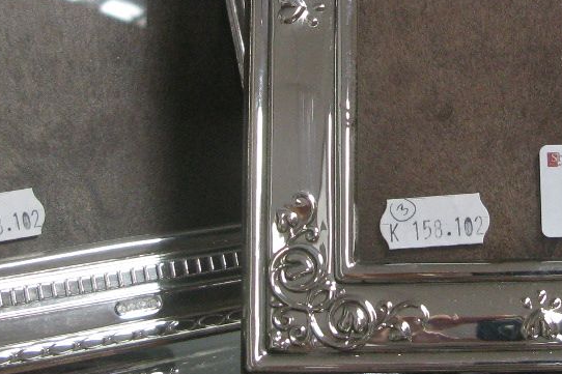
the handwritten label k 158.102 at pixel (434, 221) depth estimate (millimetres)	317
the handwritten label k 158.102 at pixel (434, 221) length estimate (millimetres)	26
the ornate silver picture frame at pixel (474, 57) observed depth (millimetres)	324
